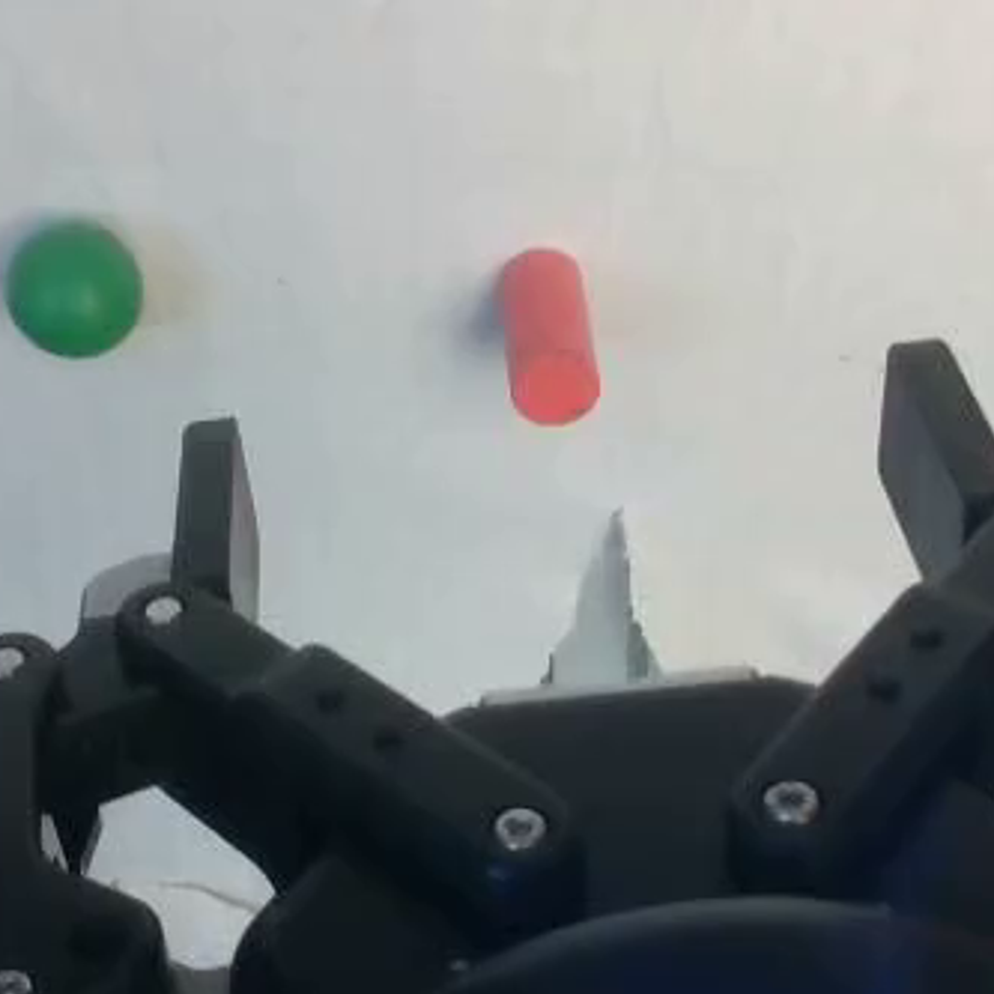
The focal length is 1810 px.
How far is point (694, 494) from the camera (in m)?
0.689
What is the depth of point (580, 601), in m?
0.728
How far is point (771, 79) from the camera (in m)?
0.564
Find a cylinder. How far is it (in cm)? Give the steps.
Location: (547, 332)
Endpoints: (507, 342), (590, 331)
Size in pixels = sqrt((590 - 507)^2 + (342 - 331)^2) = 84 px
True size: about 2.7 cm
Depth = focal length * true size / size in pixels = 1810 * 2.7 / 84 = 58.2 cm
